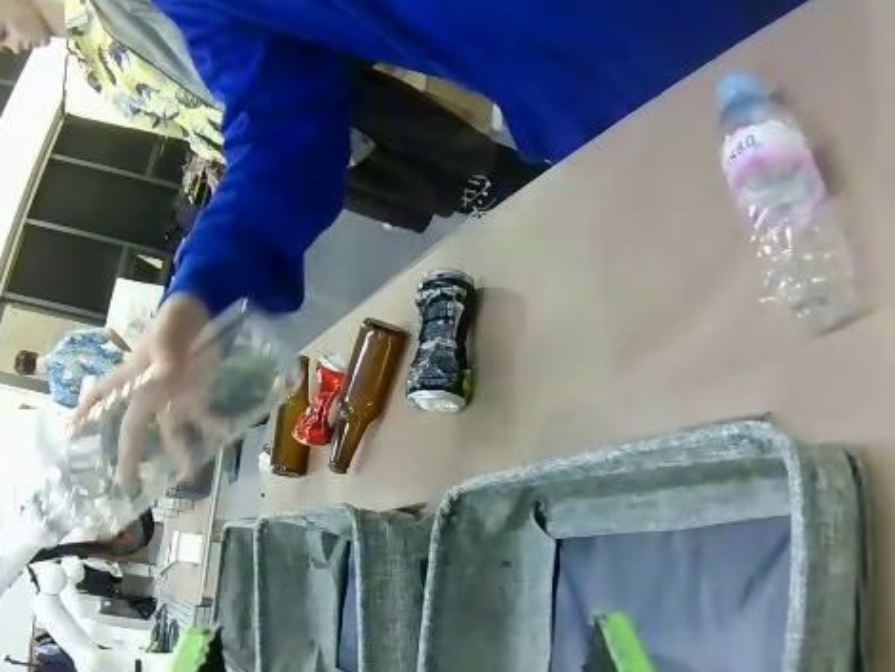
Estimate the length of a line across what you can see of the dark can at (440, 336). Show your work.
Actual size ~ 13.8 cm
Opposite edges: (438, 409), (443, 268)
Size in the image = sqrt((443 - 438)**2 + (409 - 268)**2) = 141 px
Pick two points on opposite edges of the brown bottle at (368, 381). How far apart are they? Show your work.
Actual size ~ 19.4 cm
Opposite edges: (343, 472), (385, 324)
Size in the image = sqrt((385 - 343)**2 + (472 - 324)**2) = 154 px
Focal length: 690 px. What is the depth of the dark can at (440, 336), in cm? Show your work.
Distance from the camera = focal length * actual size / size in the image = 690 * 13.8 / 141 = 67.5 cm
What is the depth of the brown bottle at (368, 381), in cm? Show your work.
Distance from the camera = focal length * actual size / size in the image = 690 * 19.4 / 154 = 86.9 cm
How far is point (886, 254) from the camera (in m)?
0.285
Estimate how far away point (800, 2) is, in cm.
35.9
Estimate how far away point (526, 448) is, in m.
0.554
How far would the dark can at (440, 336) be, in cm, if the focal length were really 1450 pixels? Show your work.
Distance from the camera = focal length * actual size / size in the image = 1450 * 13.8 / 141 = 141.9 cm
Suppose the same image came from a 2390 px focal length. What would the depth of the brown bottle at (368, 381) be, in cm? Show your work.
Distance from the camera = focal length * actual size / size in the image = 2390 * 19.4 / 154 = 301.1 cm
